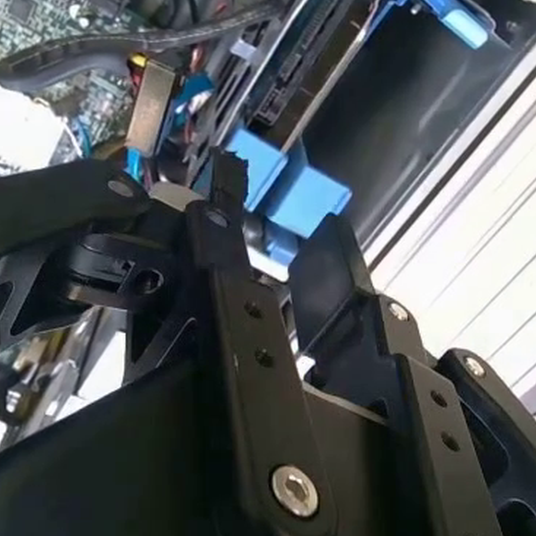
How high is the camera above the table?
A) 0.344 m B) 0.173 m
A
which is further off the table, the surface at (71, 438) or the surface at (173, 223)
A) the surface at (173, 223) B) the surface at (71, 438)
B
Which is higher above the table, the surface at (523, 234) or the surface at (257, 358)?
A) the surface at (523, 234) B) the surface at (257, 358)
B
